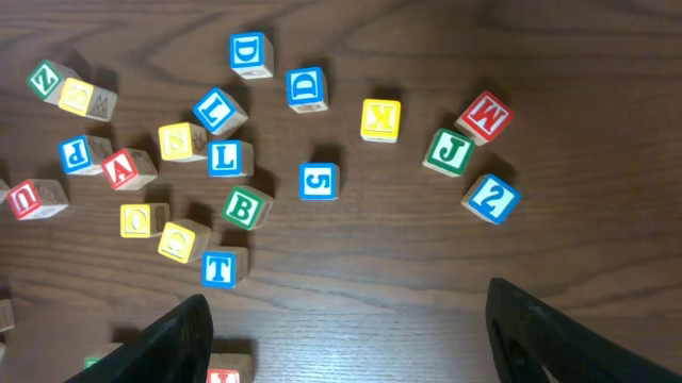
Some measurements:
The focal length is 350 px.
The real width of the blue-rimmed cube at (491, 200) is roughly 34 millimetres.
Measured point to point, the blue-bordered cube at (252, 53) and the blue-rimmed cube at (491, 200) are 231 millimetres apart.
